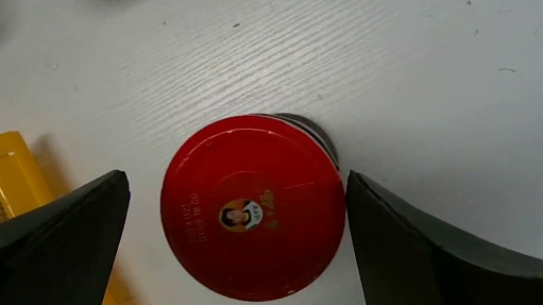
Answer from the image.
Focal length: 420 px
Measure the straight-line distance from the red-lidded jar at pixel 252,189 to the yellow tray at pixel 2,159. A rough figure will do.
I'd say 209 millimetres.
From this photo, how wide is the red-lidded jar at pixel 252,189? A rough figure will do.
Something like 62 millimetres.
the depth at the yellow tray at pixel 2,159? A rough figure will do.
Depth: 271 millimetres.
